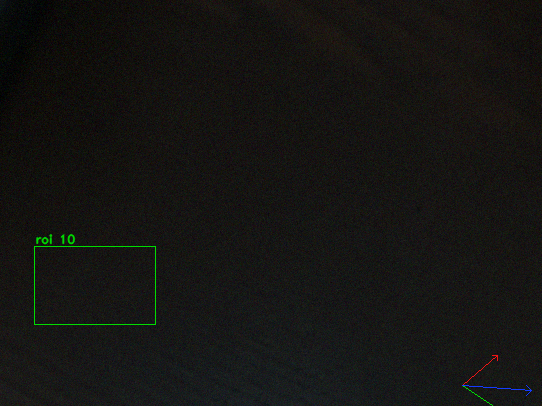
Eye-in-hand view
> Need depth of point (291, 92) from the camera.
35.8 cm.
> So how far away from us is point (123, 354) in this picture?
36.5 cm.
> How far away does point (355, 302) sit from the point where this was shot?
34.8 cm.
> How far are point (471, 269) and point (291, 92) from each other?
9.8 cm.
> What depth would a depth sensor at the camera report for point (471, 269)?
33.9 cm.
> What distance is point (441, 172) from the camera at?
34.4 cm.
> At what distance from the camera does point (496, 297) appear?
33.7 cm.
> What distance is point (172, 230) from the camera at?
36.4 cm.
